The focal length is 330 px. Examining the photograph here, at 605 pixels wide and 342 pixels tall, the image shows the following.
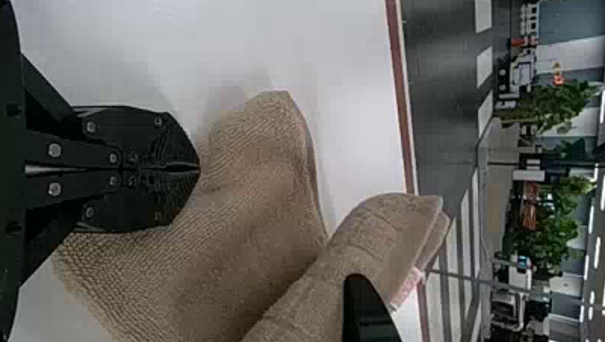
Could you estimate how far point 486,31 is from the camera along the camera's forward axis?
517.8 cm

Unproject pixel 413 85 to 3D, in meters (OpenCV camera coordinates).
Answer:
(0.963, -0.742, 2.841)

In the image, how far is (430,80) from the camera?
317.7cm

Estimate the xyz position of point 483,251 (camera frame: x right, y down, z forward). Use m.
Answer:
(3.121, 1.400, 5.659)

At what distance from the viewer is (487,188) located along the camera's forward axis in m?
5.78

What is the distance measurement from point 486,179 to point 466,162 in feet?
4.74

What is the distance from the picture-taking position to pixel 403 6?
260.5 cm

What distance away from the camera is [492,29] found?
18.170ft

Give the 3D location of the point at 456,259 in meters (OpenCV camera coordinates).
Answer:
(1.961, 1.133, 4.190)

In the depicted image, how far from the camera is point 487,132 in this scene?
18.402 ft

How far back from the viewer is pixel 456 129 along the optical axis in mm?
4011

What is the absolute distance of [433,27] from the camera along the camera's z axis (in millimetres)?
3186

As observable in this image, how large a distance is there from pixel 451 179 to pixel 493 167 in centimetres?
280.7

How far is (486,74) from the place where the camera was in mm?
5337
